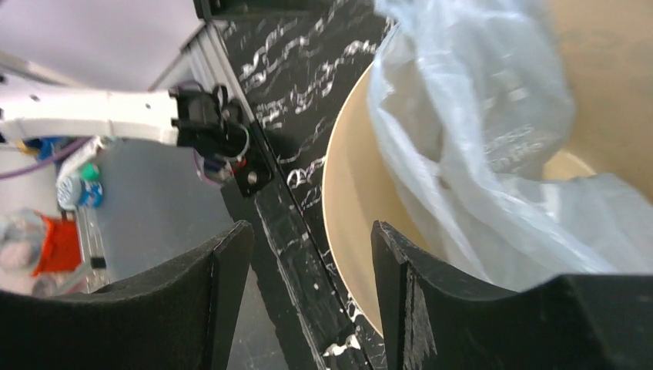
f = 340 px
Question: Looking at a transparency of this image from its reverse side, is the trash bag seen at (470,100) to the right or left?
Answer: left

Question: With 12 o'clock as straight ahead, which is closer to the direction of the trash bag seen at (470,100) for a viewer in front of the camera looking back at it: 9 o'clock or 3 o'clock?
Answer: 9 o'clock

